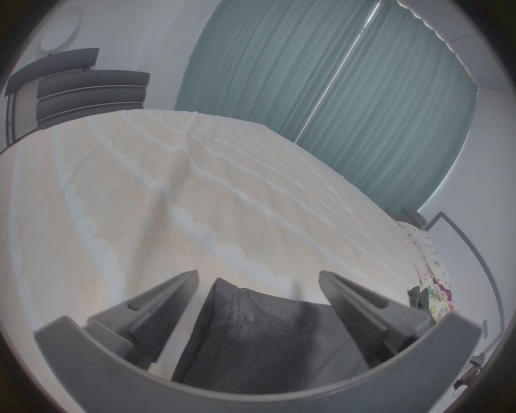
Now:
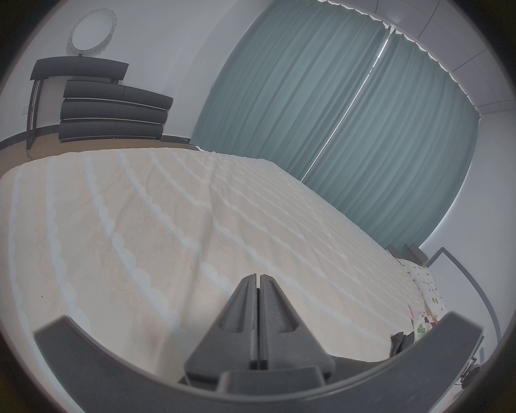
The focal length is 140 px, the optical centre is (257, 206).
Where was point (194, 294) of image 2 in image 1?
[155, 246]
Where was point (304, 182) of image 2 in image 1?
[298, 144]
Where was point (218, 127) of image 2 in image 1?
[201, 96]
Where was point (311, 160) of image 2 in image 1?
[304, 122]
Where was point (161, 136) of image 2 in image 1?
hidden
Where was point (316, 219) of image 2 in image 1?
[315, 173]
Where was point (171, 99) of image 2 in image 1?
[147, 75]
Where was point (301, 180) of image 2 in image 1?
[294, 142]
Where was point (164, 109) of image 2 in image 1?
[141, 86]
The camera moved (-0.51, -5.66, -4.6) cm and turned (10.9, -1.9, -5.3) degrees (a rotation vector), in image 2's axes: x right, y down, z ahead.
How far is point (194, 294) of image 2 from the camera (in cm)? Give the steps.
In image 1: (155, 246)
Lens distortion: too large to triangulate
Depth by eye ≈ 12.6 cm
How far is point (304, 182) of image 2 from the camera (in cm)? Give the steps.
In image 1: (298, 144)
Lens distortion: small
Without the rotation = (298, 144) rotated by (-10.9, 1.9, 5.3) degrees = (305, 177)
Shift in y = 177 - 182 = -5 px, too small to triangulate
Depth by eye ≈ 140.8 cm
